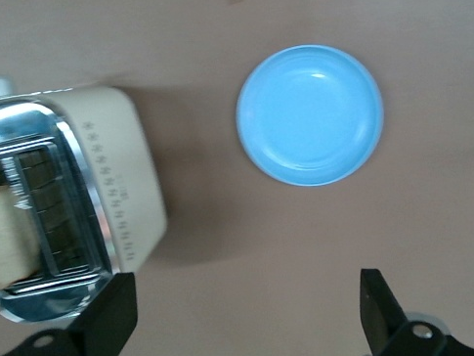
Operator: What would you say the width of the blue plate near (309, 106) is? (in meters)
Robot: 0.203 meters
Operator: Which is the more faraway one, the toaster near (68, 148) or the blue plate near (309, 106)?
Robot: the blue plate
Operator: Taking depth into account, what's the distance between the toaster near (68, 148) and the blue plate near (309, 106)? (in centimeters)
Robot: 30.8 centimeters
